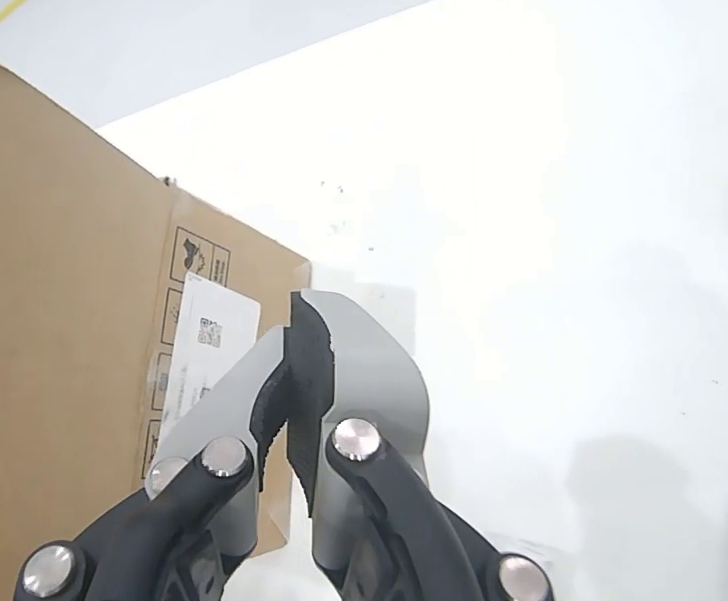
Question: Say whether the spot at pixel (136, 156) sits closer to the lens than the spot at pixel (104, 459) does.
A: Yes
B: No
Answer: B

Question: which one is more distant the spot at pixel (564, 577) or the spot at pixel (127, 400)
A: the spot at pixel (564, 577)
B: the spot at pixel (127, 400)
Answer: A

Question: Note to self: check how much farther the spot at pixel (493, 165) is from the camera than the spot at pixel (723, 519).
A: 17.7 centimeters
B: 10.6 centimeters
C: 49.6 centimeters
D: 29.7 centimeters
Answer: B

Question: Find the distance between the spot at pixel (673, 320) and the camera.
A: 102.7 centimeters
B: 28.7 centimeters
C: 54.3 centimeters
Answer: B

